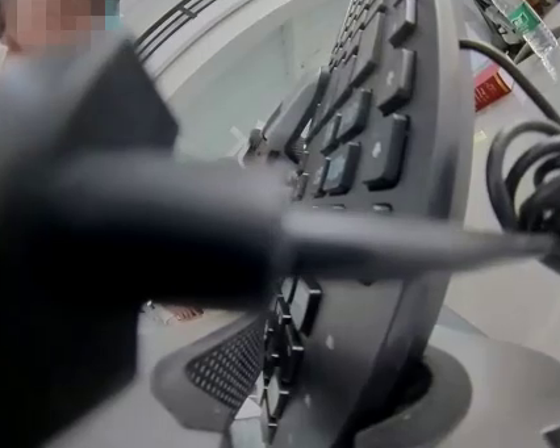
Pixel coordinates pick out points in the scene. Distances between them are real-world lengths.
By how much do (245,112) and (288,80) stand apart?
3.224 ft

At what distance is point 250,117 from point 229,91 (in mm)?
928

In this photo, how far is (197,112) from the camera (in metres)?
2.326

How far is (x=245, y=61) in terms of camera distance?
2.087m

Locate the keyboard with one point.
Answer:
(388, 121)

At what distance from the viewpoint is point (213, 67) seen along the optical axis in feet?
5.197

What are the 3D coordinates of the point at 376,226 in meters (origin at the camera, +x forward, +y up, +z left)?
(0.093, -0.002, -0.049)

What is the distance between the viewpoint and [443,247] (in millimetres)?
88

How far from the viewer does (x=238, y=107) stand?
282.4 centimetres

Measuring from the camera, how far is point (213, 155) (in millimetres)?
3482

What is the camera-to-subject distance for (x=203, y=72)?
155.7 cm

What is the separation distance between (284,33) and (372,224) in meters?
3.032

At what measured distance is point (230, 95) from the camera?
248.5 cm

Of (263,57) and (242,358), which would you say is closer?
(242,358)

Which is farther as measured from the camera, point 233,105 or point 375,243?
point 233,105

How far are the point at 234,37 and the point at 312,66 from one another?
7.544ft

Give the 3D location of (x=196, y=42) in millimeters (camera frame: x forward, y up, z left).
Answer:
(1426, 1712, 858)
